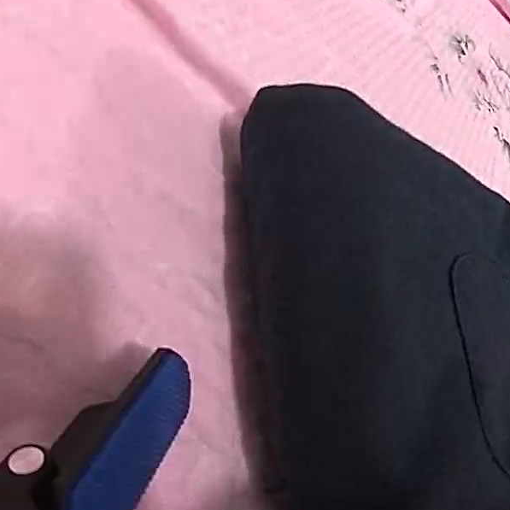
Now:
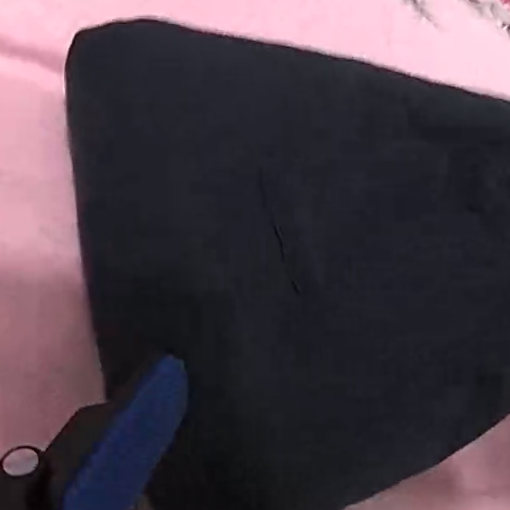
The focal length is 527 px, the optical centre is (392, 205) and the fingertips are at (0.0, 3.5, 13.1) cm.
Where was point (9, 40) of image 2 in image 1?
[190, 43]
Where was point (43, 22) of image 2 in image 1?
[222, 41]
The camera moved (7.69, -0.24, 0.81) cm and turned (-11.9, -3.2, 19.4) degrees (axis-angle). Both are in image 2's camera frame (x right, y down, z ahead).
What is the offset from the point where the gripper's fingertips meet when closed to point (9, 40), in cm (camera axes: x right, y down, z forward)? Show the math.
In image 1: (190, 43)
Lens distortion: too large to triangulate
Depth by eye: about 18.6 cm
Right of the camera: about -17.6 cm
Down from the camera: about -7.6 cm
Offset = (right, down, depth) - fingertips = (-17.6, -7.6, 18.6) - (0.0, 3.5, 13.1) = (-17.6, -11.1, 5.5) cm
Between the fingers? no
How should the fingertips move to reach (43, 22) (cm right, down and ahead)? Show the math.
In image 1: (222, 41)
Lens distortion: too large to triangulate
Depth by eye: about 20.3 cm
Right of the camera: about -16.9 cm
Down from the camera: about -8.8 cm
Offset = (right, down, depth) - fingertips = (-16.9, -8.8, 20.3) - (0.0, 3.5, 13.1) = (-16.9, -12.3, 7.2) cm
Between the fingers? no
